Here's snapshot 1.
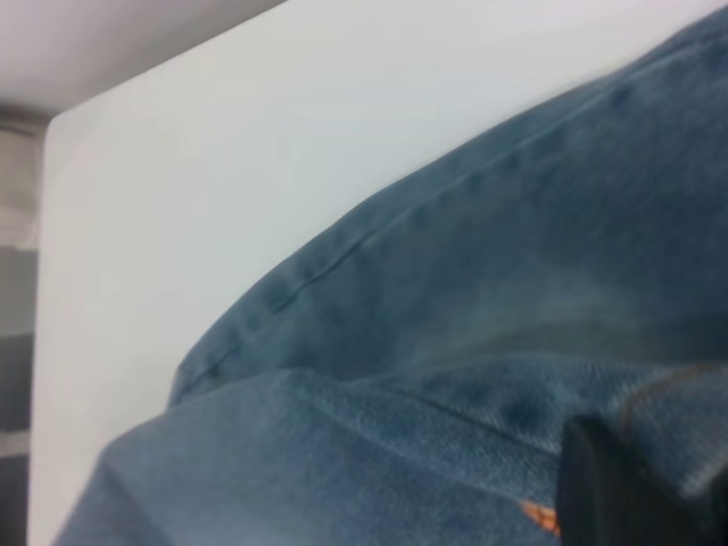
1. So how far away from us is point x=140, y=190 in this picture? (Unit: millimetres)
534 mm
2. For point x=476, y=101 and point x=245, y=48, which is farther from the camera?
Point x=245, y=48
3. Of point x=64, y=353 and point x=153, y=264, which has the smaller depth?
Point x=153, y=264
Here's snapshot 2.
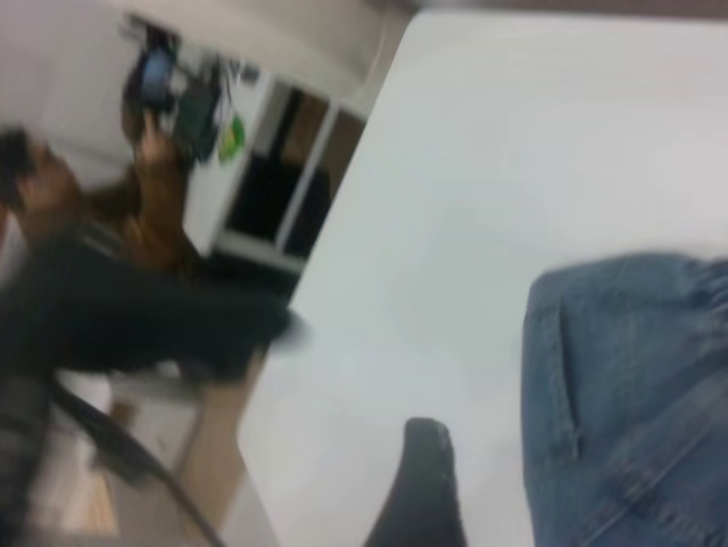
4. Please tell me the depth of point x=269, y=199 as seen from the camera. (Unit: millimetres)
1832 mm
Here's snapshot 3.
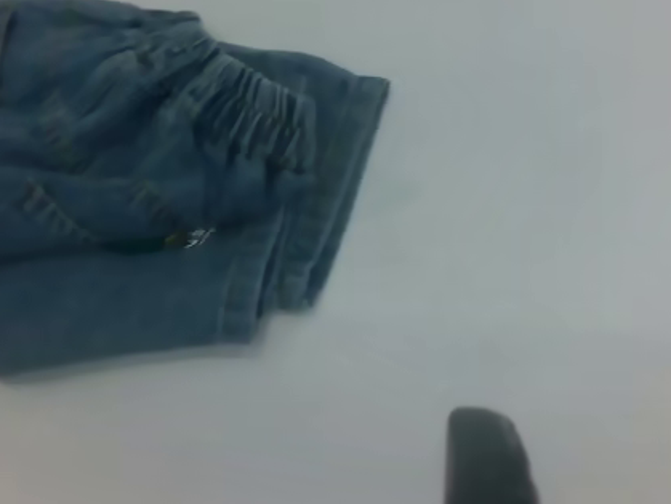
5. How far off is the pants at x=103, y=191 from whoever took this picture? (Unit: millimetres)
499 mm
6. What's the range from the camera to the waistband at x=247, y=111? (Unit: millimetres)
524 mm
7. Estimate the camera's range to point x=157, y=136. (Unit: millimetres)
520 mm
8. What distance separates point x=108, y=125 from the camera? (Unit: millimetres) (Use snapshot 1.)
584 mm
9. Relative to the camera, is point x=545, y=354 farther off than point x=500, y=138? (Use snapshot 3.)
No
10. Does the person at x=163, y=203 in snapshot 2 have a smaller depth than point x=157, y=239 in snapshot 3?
No
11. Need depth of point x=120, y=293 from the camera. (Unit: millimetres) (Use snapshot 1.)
555 mm
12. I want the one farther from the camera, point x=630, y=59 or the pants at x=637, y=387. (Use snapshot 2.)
Point x=630, y=59
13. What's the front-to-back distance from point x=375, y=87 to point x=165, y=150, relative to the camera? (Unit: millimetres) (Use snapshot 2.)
1083 mm
